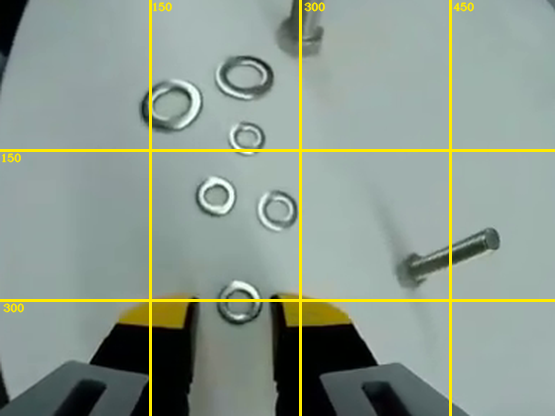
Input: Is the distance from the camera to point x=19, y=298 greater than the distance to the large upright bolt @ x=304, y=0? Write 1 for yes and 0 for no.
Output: 0
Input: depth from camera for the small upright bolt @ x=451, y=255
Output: 10.9 cm
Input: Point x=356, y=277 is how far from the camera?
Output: 14.2 cm
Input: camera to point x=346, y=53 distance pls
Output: 19.3 cm
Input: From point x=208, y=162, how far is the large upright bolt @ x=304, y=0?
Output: 11.3 cm
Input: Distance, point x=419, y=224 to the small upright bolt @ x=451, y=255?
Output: 4.8 cm
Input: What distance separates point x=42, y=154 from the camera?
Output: 13.8 cm
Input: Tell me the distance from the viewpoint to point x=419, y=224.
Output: 15.5 cm
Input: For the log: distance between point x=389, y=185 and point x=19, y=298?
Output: 20.6 cm
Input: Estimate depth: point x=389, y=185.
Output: 16.0 cm
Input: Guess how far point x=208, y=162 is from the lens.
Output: 15.1 cm
